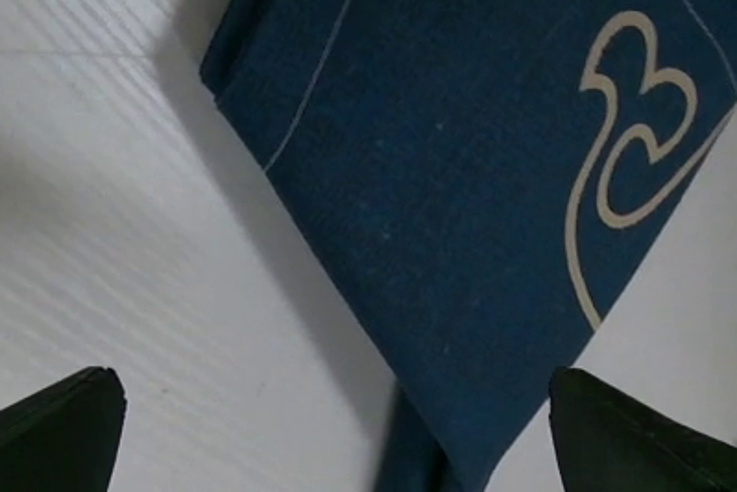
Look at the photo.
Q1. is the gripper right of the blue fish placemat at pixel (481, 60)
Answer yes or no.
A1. No.

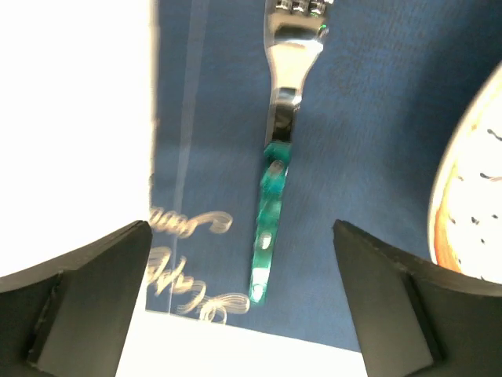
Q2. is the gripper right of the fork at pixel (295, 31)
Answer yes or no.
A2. No.

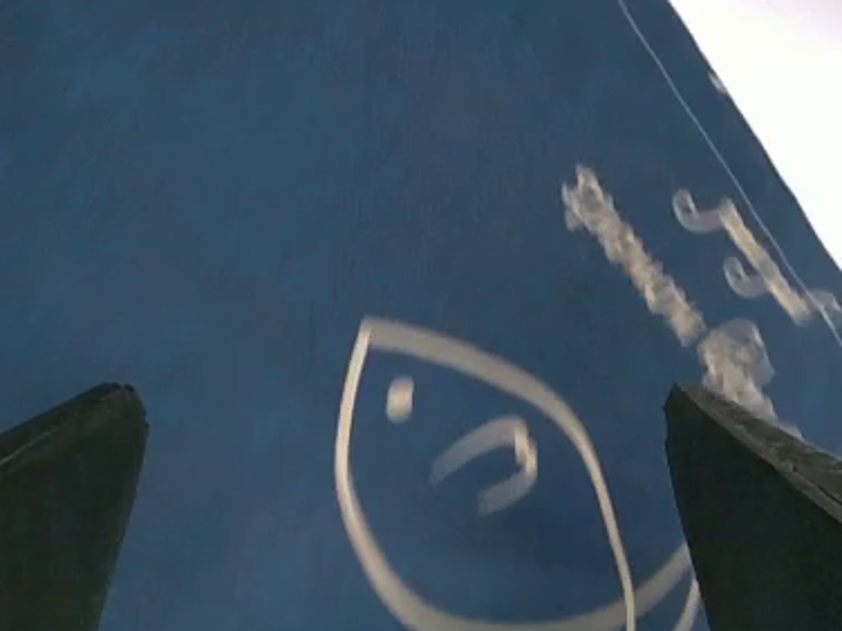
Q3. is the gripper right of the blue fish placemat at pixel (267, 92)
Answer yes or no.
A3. Yes.

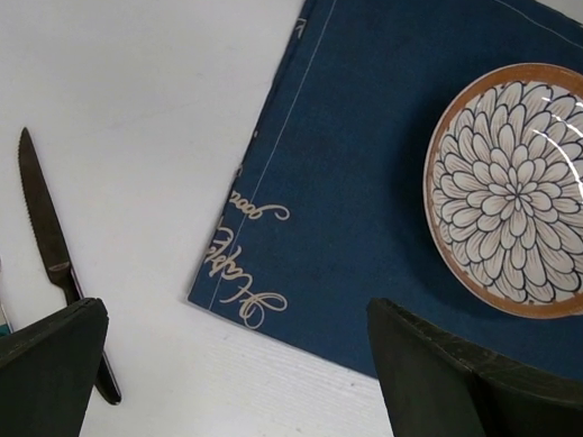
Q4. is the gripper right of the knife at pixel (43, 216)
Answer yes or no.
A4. Yes.

